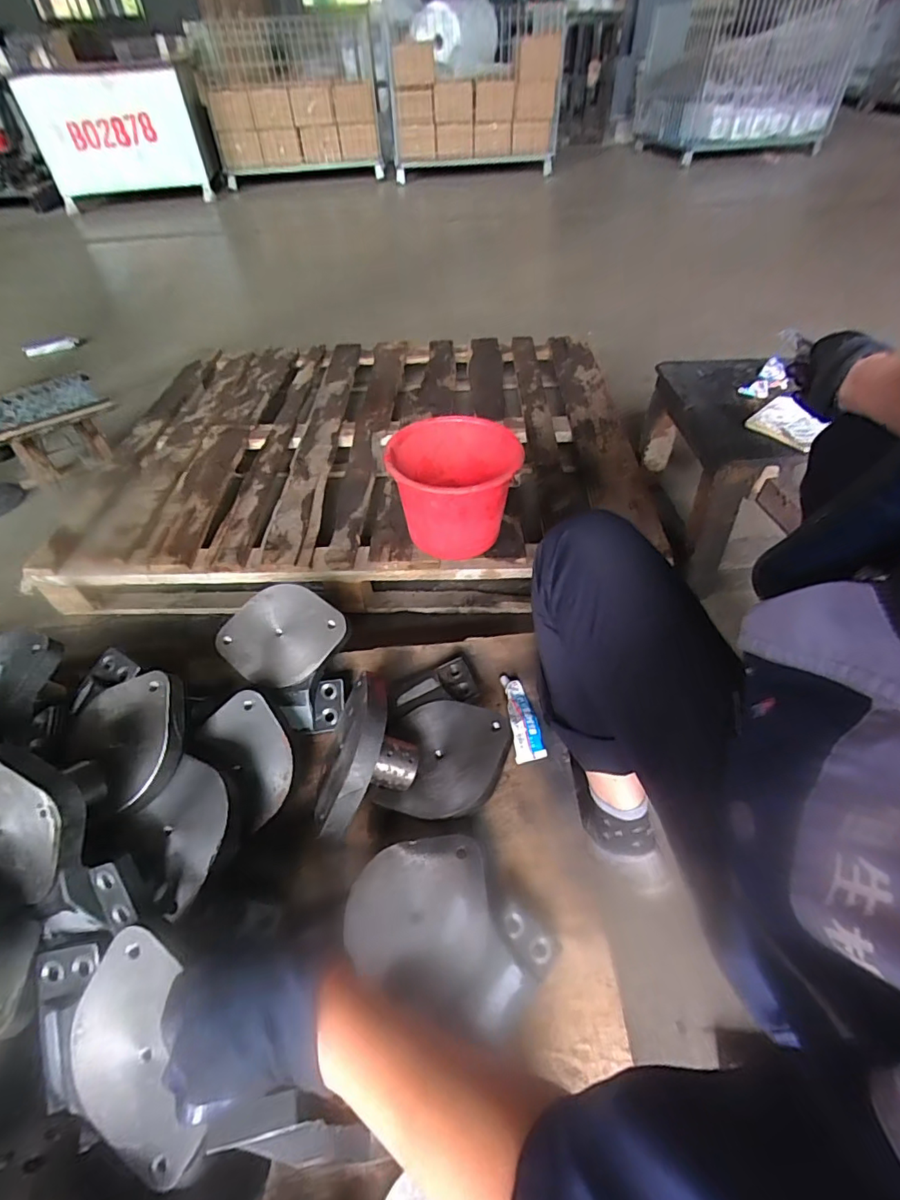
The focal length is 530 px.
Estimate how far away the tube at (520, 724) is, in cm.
66.4
